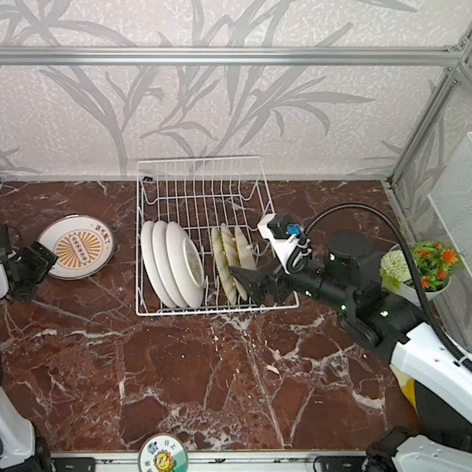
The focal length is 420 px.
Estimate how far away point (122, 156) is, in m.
1.229
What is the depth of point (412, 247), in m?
0.897
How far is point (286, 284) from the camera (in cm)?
67.3
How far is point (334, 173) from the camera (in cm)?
127.8
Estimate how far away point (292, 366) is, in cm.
89.1
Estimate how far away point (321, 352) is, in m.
0.908
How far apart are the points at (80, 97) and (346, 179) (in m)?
0.787
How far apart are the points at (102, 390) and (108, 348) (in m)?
0.087
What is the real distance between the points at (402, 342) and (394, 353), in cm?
2.2
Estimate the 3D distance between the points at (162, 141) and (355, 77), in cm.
51.7
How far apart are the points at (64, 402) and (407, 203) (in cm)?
106.1
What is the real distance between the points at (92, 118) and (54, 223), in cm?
29.6
